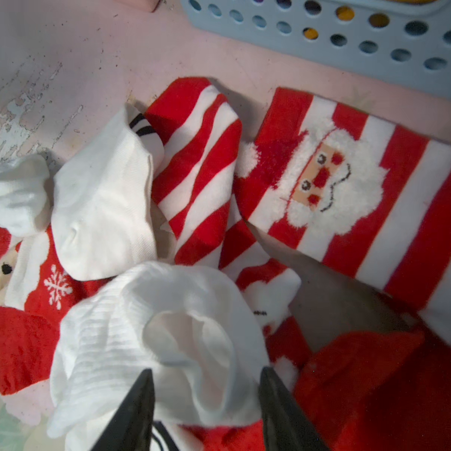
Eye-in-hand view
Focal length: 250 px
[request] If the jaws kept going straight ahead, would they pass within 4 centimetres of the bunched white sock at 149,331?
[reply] yes
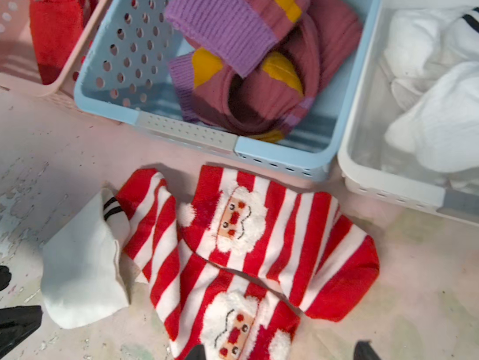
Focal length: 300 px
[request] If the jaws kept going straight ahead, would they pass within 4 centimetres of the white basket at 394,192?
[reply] no
